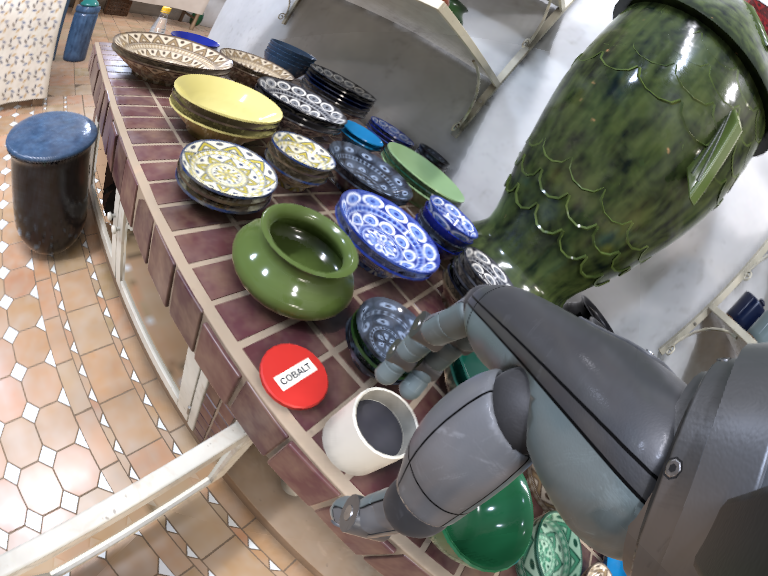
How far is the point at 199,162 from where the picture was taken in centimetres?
38.7

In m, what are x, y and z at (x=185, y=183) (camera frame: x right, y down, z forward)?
(-0.249, -0.131, 0.343)

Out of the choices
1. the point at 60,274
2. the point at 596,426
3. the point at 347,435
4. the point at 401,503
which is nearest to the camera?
the point at 596,426

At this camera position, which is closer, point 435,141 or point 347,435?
point 347,435

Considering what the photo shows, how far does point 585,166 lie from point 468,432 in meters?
0.61

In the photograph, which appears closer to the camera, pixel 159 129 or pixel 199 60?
pixel 159 129

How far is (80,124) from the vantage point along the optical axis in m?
0.56

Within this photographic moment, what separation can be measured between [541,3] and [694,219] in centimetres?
94.1

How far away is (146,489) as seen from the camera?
0.700ft

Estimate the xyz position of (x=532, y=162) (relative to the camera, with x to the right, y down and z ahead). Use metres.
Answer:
(0.317, -0.268, 0.612)

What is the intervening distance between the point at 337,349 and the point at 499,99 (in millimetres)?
1052

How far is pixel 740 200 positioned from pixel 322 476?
1379 millimetres

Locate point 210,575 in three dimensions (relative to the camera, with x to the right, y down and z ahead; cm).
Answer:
(-39.2, 64.9, 45.6)

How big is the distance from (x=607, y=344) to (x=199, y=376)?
597 millimetres

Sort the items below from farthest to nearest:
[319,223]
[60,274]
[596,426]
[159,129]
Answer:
[60,274] > [159,129] > [319,223] > [596,426]

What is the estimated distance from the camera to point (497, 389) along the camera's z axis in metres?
0.08

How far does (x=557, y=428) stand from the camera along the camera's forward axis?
0.197 ft

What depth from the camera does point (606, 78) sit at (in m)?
0.43

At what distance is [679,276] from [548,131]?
75.1 centimetres

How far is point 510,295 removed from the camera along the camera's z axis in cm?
11.4

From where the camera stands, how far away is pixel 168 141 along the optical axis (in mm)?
433

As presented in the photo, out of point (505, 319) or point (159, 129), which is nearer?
point (505, 319)

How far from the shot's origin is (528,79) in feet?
2.93
